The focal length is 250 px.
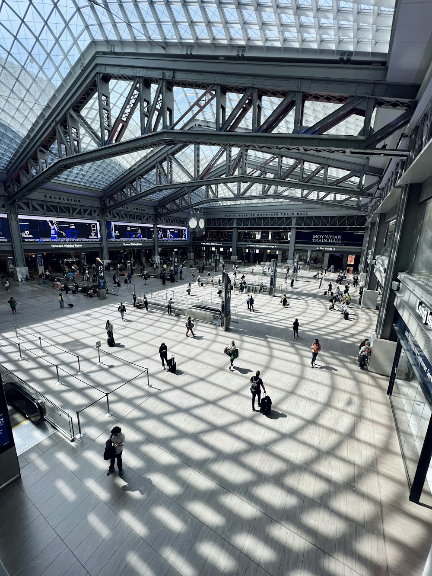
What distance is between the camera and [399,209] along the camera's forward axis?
9.95m

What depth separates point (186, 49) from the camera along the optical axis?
959 centimetres

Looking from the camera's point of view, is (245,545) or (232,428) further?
(232,428)

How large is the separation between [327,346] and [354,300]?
13796mm

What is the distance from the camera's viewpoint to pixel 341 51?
741 centimetres

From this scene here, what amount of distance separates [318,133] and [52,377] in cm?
1348

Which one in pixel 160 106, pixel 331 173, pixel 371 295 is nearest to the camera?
pixel 160 106

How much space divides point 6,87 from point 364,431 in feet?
88.0

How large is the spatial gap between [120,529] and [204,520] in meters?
1.56

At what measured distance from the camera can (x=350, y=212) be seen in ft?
131

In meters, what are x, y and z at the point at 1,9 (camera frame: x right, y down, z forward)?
(-10.66, -13.82, 12.24)

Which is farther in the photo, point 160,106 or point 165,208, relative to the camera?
point 165,208

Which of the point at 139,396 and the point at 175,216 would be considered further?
the point at 175,216

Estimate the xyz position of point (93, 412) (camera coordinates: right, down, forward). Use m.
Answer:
(-3.94, 3.98, 7.91)

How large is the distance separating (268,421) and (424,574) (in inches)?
173

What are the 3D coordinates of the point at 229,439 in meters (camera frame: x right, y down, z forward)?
(0.37, 4.21, 6.85)

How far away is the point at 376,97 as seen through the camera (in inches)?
282

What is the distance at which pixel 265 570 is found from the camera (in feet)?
13.4

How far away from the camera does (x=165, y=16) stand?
9305mm

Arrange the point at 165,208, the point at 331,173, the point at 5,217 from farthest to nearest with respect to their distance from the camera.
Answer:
the point at 165,208 → the point at 331,173 → the point at 5,217

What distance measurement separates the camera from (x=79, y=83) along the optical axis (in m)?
14.0

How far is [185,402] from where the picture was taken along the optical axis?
8414 millimetres

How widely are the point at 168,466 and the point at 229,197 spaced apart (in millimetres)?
29462
